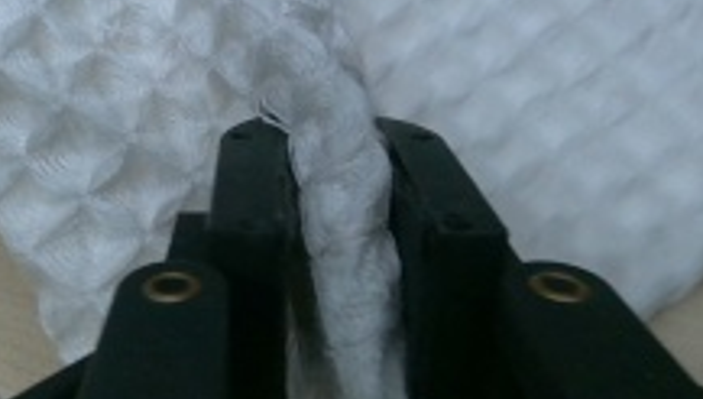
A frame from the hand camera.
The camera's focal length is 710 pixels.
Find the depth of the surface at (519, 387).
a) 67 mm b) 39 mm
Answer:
a
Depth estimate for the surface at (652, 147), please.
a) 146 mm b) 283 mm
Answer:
a
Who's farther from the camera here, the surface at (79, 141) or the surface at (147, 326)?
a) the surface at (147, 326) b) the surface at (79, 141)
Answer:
b
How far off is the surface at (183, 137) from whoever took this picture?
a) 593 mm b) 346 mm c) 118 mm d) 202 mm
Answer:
c
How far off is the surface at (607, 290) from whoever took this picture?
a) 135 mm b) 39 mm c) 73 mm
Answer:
c
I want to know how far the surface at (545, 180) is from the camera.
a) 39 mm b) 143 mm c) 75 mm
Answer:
b
